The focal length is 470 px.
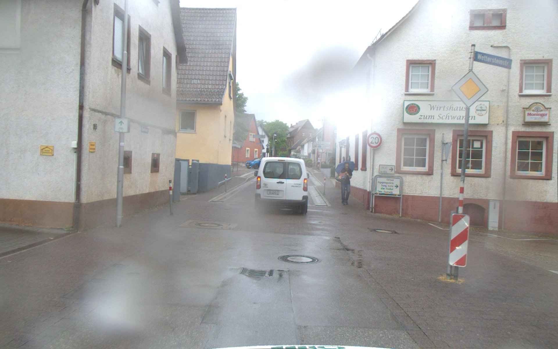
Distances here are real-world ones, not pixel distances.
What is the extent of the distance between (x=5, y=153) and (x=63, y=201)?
1.61 m

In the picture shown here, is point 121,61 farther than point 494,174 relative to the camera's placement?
No

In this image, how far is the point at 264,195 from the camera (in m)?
15.0

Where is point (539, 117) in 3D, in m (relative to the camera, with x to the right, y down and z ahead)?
(9.06, -1.83, 16.60)

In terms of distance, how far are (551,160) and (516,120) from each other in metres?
1.78

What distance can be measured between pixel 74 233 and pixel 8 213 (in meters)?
1.61

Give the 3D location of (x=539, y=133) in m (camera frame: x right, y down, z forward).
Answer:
(9.11, -1.29, 16.70)

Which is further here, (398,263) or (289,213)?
(289,213)

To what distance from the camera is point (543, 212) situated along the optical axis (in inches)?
656

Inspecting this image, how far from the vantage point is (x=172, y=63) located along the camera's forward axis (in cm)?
1623

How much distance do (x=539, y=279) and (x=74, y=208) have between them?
886 cm

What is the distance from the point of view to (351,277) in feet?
24.3

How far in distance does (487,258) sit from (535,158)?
920 centimetres

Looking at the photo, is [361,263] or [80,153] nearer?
[361,263]

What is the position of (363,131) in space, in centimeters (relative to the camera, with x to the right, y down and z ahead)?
(352, -169, 2076)

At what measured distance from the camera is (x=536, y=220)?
16726mm

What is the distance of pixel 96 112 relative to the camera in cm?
1014

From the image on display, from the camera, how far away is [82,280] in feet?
20.1

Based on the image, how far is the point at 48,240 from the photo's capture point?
918cm

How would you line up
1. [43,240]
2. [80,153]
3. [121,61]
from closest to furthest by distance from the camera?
[43,240]
[80,153]
[121,61]

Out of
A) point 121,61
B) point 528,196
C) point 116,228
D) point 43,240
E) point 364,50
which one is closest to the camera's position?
point 364,50

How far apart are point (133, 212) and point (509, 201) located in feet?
42.4

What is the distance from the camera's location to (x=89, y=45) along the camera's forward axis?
9.97 meters
